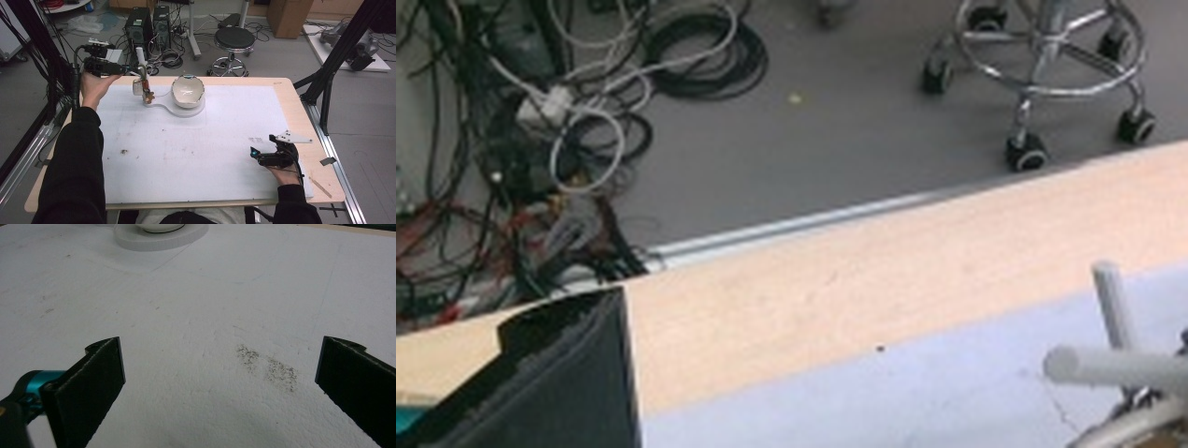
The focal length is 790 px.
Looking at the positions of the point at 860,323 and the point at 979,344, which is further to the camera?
the point at 860,323

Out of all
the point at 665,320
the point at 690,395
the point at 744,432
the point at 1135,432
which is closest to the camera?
the point at 1135,432

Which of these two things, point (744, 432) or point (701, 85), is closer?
point (744, 432)

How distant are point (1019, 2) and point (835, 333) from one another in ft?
4.092

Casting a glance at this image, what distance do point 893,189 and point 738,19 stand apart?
20.13 inches

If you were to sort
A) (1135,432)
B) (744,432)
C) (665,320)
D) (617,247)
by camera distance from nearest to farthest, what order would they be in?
(1135,432) < (744,432) < (665,320) < (617,247)

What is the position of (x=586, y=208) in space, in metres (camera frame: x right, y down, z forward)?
(-0.309, -0.022, 1.264)

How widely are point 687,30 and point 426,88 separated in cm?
45.5

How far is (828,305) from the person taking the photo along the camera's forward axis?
1.194ft

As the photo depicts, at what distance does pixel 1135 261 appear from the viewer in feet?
1.193

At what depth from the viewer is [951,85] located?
1422 mm

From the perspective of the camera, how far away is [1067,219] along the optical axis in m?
0.388

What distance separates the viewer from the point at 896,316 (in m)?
0.356

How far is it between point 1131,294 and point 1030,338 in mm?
53

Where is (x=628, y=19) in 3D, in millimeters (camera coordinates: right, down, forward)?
(-295, -378, 1553)

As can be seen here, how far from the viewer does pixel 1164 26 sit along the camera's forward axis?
1.521m

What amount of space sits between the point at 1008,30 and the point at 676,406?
1295mm

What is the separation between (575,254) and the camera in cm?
119.7

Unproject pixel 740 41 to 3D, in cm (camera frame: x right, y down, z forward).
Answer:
(-8.8, -33.9, 152.7)

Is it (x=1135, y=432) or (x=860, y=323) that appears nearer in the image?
(x=1135, y=432)

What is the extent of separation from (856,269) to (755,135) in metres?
1.010

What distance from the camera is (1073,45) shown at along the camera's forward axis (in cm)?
131.5

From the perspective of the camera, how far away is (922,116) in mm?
1376
